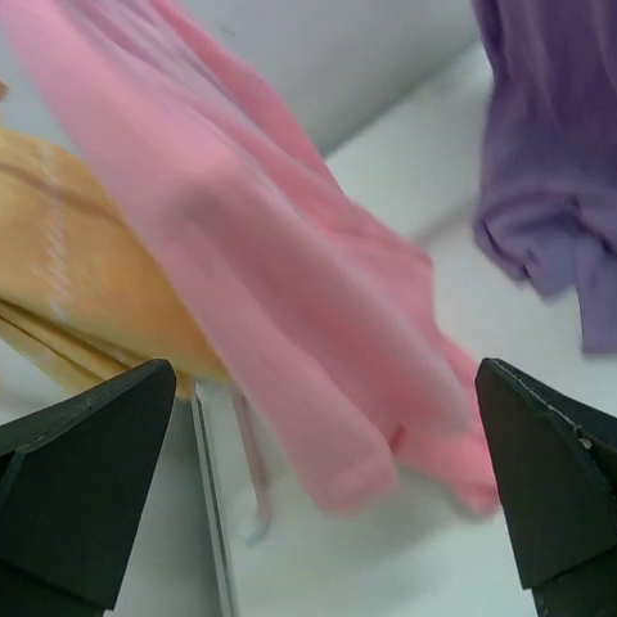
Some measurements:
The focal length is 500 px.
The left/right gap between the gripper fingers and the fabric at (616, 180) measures 25.0 cm right.
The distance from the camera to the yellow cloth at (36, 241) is 30.4 cm.
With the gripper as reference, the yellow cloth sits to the left.
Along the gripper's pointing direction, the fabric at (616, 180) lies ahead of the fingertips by 29.0 cm.
